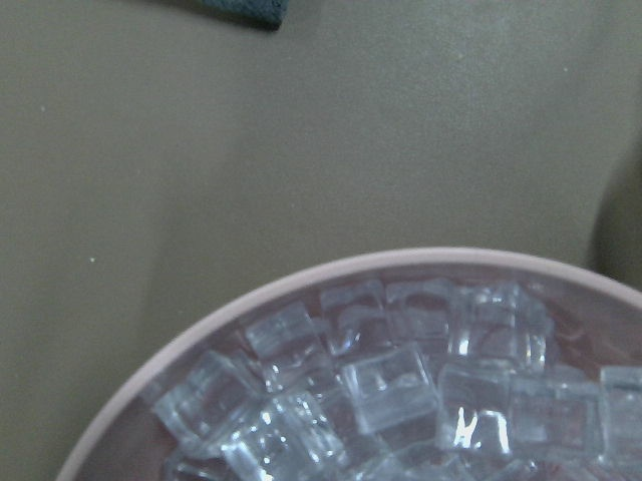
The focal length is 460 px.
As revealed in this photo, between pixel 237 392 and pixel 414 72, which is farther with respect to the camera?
pixel 414 72

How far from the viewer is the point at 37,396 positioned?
20.5cm

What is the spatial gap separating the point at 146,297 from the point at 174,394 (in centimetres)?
5.1

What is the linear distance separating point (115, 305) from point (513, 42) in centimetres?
20.9

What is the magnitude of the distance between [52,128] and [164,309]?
9.3cm

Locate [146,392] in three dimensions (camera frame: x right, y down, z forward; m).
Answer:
(-0.072, 0.063, 0.190)

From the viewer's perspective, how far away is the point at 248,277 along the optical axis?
204 millimetres

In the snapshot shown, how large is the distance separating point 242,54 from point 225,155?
1.76 inches

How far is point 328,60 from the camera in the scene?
20.2 cm

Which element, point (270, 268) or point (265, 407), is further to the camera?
point (270, 268)

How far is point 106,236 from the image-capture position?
0.668 feet

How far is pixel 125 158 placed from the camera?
20.3cm

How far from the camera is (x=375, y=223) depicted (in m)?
0.204

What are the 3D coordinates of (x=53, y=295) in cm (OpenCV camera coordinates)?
(-11.8, 2.5, 20.4)

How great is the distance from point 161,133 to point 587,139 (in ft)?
0.613

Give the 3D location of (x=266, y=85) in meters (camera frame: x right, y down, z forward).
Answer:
(-0.024, -0.067, 0.203)

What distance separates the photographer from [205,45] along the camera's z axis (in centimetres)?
20.2

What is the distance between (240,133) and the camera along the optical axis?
0.203 m

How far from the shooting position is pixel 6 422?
0.671ft

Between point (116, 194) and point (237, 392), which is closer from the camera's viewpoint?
point (237, 392)

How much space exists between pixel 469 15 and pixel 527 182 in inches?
3.05
